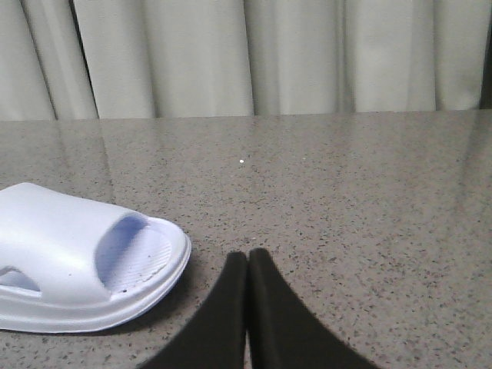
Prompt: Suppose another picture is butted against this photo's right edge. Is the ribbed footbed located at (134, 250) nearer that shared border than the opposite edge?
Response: No.

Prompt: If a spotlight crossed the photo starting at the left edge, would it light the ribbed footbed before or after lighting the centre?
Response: Before.

